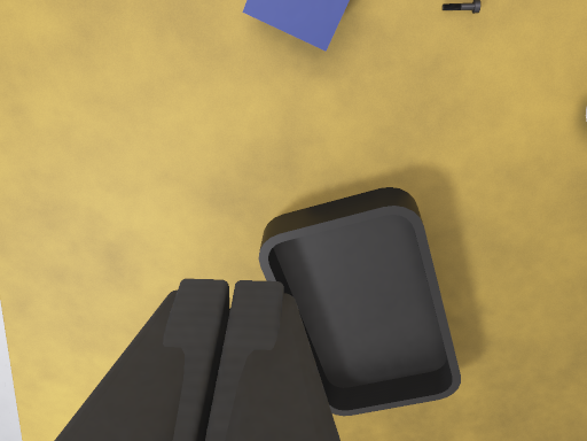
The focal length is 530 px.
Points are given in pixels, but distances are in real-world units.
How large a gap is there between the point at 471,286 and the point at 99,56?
31.1 centimetres

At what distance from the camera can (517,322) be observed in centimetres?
42.2

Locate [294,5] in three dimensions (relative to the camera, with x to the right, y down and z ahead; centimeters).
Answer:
(0.0, -11.0, 27.1)

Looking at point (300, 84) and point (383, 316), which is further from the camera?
point (383, 316)

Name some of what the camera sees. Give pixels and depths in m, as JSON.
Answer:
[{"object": "tray", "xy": [366, 300], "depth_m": 0.416}, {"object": "bolt", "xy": [463, 6], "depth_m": 0.305}]

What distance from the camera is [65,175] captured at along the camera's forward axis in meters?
0.380

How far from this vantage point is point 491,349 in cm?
43.8

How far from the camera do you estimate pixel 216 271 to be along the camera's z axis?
16.33 inches

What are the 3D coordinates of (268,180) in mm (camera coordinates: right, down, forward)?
(-17, -28, 373)

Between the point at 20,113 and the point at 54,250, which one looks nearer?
the point at 20,113

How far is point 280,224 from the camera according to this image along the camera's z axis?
37.3 cm

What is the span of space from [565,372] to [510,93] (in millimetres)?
253

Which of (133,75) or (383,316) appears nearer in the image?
(133,75)

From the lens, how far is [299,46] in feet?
1.073

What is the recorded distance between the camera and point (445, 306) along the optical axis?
1.373ft

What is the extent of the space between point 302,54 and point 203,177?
11.0 cm

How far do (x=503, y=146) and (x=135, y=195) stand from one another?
258mm

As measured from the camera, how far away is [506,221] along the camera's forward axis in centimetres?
37.8
